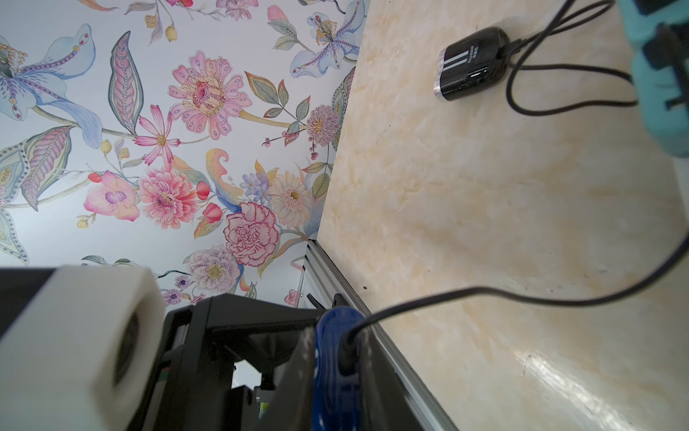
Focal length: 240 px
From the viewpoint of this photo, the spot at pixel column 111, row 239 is 19.3 in away.
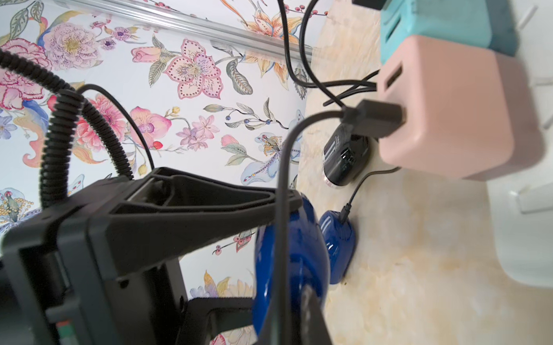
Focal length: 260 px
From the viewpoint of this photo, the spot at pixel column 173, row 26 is 27.8 in away.
